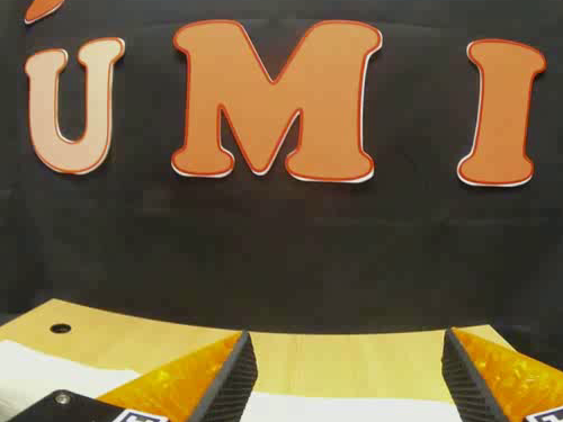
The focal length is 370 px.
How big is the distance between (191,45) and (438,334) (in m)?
0.832

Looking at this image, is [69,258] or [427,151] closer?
[427,151]

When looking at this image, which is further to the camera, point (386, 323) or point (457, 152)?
point (386, 323)

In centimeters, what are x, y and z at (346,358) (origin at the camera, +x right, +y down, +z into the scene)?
(11.1, 32.2, 62.8)

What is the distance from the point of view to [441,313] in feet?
2.278

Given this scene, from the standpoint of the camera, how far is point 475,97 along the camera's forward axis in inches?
22.14

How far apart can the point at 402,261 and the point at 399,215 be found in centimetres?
10.8

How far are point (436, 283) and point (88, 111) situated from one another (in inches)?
32.12

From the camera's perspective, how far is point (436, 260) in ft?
2.156

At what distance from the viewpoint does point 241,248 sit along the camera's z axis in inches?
26.93

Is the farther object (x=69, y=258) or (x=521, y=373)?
(x=69, y=258)

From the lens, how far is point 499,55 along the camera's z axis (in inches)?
20.93

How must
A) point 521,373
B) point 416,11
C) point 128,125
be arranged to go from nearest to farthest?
point 521,373 → point 416,11 → point 128,125

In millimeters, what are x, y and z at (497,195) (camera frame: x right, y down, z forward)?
(415, -28, 608)

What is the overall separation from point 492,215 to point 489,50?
373mm

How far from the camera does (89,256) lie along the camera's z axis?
28.80 inches

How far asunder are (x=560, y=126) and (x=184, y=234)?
80.8 centimetres

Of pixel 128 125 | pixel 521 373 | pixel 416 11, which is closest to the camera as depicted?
pixel 521 373

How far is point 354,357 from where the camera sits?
63.1cm

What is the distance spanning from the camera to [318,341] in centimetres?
70.1

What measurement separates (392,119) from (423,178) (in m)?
0.134

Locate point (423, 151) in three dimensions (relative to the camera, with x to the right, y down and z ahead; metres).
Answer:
(0.253, -0.120, 0.598)

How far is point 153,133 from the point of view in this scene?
643 mm
